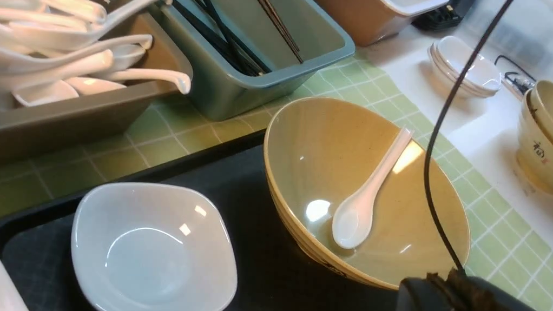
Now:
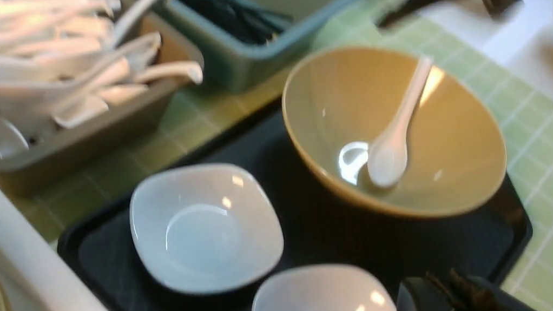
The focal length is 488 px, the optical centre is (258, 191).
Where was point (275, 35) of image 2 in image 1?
[262, 73]
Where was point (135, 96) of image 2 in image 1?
[110, 92]
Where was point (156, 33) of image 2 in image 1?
[148, 36]
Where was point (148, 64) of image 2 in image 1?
[131, 65]
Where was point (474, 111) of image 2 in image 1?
[445, 193]
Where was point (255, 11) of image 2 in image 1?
[246, 46]
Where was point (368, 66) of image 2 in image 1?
[351, 125]
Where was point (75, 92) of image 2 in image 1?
[45, 72]
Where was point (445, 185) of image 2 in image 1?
[406, 260]
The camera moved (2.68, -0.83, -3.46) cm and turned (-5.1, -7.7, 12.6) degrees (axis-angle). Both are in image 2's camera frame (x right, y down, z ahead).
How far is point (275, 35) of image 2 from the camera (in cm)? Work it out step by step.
Same point in image 1: (262, 73)
Lens distortion: small
With the camera's turn undone = (262, 73) rotated by (5.1, 7.7, -12.6) degrees = (297, 20)
Disparity in x = 297 - 275 = 22 px
Pixels from centre = 297 - 258 = 39 px
Depth = (focal length · move right - pixels from centre · move ahead) / disparity = (488 · 2.68 - 39 · (-3.46)) / 22 = (1307.84 - (-134.94)) / 22 = 1442.78 / 22 = 65.6 cm
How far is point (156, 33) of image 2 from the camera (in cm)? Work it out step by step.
Same point in image 1: (148, 36)
Lens distortion: small
With the camera's turn undone = (148, 36) rotated by (5.1, 7.7, -12.6) degrees = (177, 13)
Disparity in x = 177 - 156 = 21 px
Pixels from centre = 177 - 258 = -81 px
Depth = (focal length · move right - pixels from centre · move ahead) / disparity = (488 · 2.68 - (-81) · (-3.46)) / 21 = (1307.84 - 280.26) / 21 = 1027.58 / 21 = 48.9 cm
